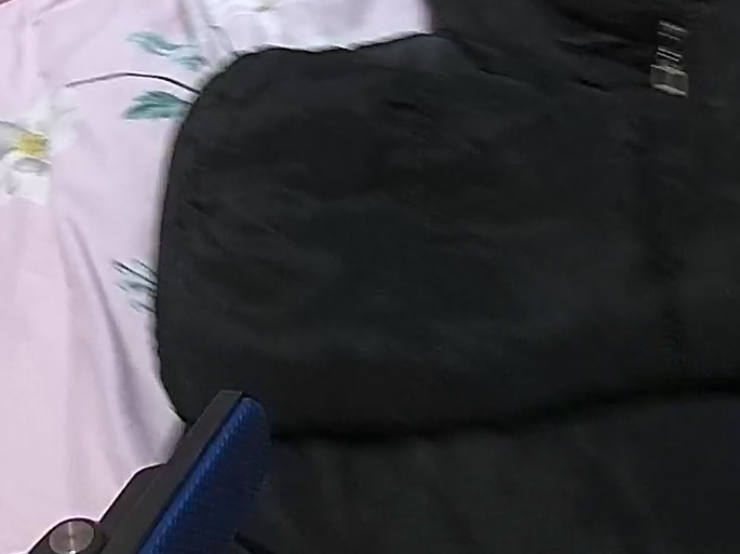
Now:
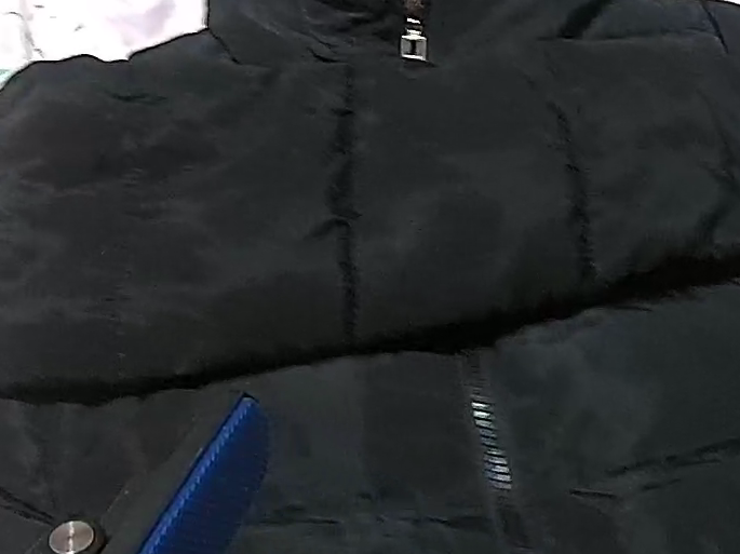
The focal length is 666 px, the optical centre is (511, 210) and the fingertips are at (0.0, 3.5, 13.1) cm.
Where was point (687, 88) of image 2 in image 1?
out of view
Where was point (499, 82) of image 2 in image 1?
out of view
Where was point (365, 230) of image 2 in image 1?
[681, 272]
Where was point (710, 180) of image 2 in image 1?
out of view
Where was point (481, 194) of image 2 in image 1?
out of view
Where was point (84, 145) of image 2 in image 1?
[357, 154]
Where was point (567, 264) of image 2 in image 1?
out of view
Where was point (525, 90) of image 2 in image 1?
out of view
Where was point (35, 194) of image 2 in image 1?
[296, 206]
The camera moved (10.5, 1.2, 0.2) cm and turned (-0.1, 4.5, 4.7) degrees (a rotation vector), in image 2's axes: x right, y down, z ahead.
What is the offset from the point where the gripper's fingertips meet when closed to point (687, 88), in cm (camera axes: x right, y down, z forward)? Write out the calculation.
In image 1: out of view, so can't triangulate
Depth ≈ 31.2 cm
Right of the camera ≈ 8.6 cm
Down from the camera ≈ -6.0 cm
From the fingertips = (right, down, depth) - fingertips = (8.6, -6.0, 31.2) - (0.0, 3.5, 13.1) = (8.6, -9.5, 18.1) cm
Between the fingers? no
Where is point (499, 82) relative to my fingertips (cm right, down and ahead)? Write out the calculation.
In image 1: out of view, so can't triangulate
Depth ≈ 30.2 cm
Right of the camera = (x - centre x) × depth / focal length = (499 - 511) × 30.2 / 666 = -0.5 cm
Down from the camera = (y - centre y) × depth / focal length = (82 - 210) × 30.2 / 666 = -5.8 cm
From the fingertips = (right, down, depth) - fingertips = (-0.5, -5.8, 30.2) - (0.0, 3.5, 13.1) = (-0.5, -9.3, 17.1) cm
Between the fingers? no
